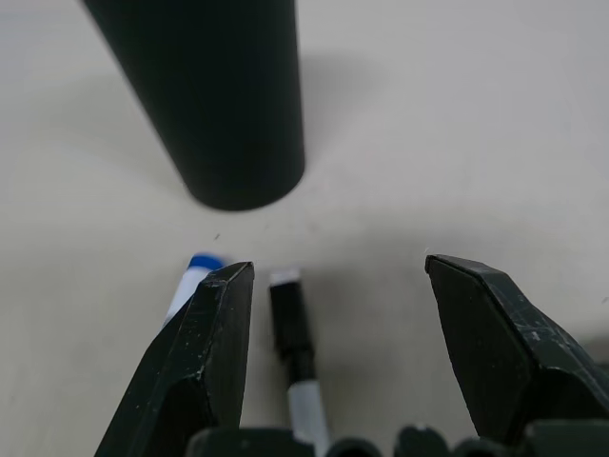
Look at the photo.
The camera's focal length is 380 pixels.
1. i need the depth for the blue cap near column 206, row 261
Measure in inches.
6.0 in
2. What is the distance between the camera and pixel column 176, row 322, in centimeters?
7.0 cm
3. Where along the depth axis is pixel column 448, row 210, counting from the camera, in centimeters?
16.4 cm
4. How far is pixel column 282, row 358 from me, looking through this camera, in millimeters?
128 mm
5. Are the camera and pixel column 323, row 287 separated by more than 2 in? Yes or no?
yes
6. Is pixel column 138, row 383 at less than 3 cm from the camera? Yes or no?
no
